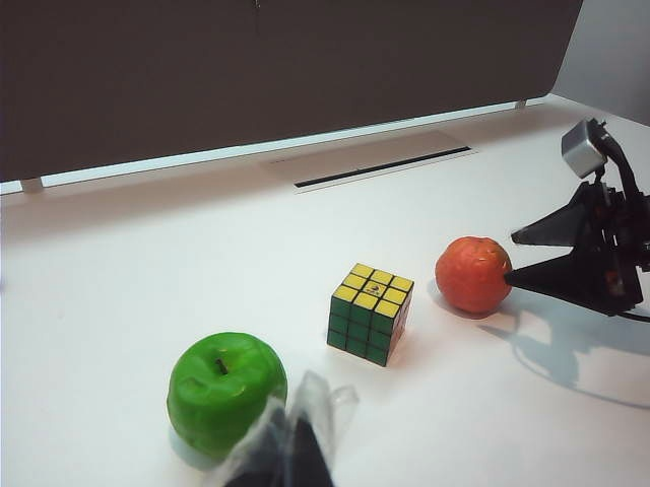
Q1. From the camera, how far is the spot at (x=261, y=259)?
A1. Roughly 20.4 inches from the viewpoint.

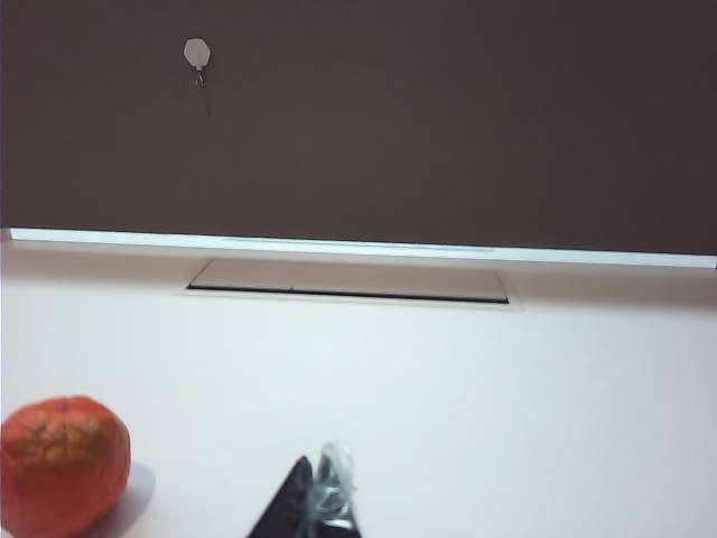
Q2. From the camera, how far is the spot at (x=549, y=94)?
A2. Roughly 23.6 inches from the viewpoint.

